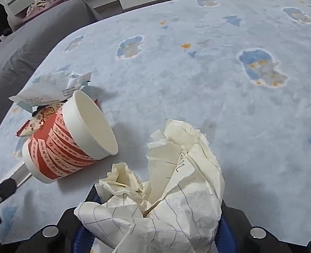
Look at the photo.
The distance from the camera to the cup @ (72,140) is seventeen centimetres.
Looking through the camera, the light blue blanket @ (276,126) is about eighteen centimetres away.
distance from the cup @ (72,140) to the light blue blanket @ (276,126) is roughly eighteen centimetres
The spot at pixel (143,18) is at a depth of forty-seven centimetres.
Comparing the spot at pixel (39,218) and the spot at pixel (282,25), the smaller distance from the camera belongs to the spot at pixel (39,218).
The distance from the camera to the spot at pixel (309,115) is eighteen centimetres.
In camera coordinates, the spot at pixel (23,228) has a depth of eighteen centimetres.
